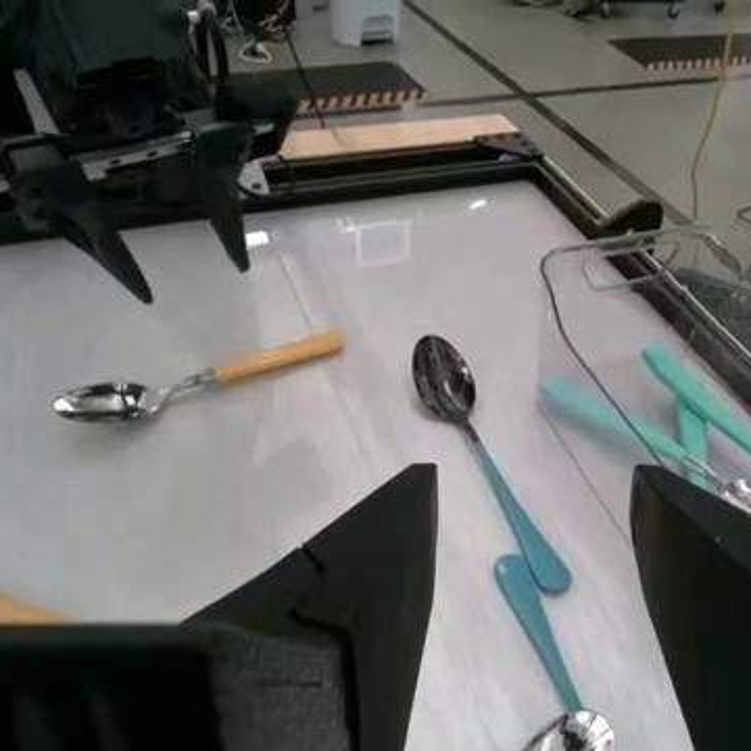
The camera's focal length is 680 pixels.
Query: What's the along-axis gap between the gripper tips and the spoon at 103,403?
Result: I'd say 11.6 in.
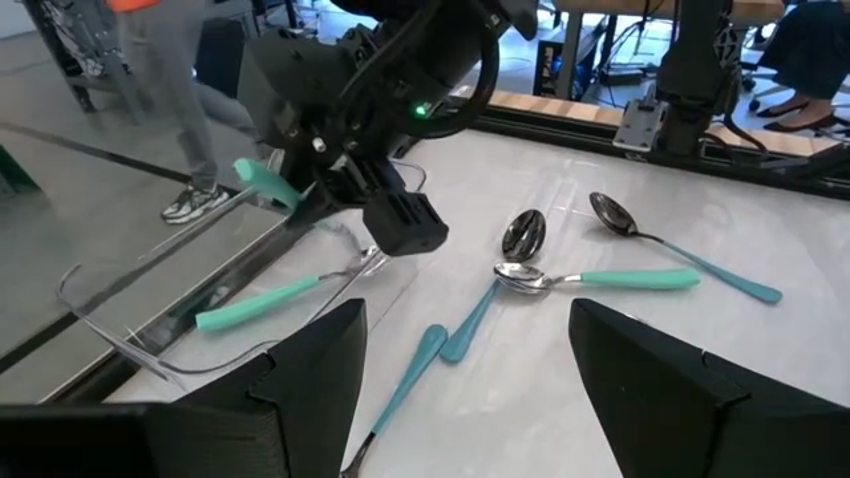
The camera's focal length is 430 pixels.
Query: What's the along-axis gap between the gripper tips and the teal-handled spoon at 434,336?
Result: I'd say 8.9 in.
